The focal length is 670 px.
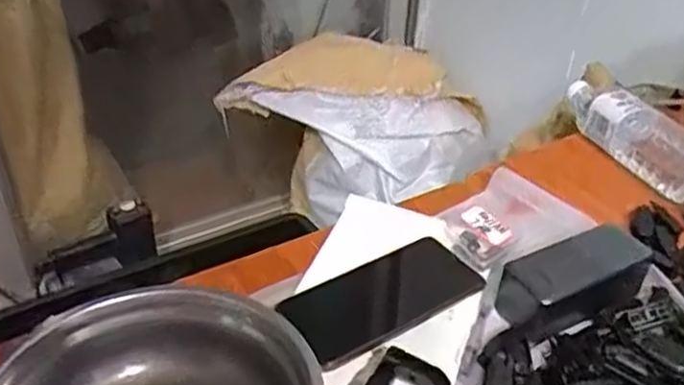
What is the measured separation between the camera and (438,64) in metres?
1.335

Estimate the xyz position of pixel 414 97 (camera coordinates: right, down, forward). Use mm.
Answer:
(130, -169, 1190)

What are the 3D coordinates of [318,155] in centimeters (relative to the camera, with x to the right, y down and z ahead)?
(-4.5, -7.1, 127.0)

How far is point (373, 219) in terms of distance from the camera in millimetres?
605

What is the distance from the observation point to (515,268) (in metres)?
0.532

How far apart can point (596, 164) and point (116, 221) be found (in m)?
0.845

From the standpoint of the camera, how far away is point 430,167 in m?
1.239

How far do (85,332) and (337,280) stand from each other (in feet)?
0.645

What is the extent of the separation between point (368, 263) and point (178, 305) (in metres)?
0.172

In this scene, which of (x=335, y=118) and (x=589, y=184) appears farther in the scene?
(x=335, y=118)

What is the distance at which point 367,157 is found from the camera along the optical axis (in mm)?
1195

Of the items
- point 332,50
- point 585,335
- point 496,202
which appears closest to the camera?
point 585,335

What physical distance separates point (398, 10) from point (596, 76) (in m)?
0.527

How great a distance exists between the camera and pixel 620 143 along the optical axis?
719 mm

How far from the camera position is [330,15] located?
1.448 metres

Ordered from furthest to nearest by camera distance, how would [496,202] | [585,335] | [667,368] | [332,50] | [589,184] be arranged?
[332,50]
[589,184]
[496,202]
[585,335]
[667,368]

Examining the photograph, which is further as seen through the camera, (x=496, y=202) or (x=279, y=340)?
(x=496, y=202)

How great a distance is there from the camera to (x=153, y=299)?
48.0 cm

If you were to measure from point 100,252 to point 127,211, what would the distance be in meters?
0.090

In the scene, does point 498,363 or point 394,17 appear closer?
point 498,363

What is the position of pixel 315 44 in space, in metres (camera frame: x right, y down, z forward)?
(-0.047, -0.263, 1.201)

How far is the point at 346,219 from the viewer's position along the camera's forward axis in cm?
60.6

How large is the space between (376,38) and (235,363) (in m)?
0.907
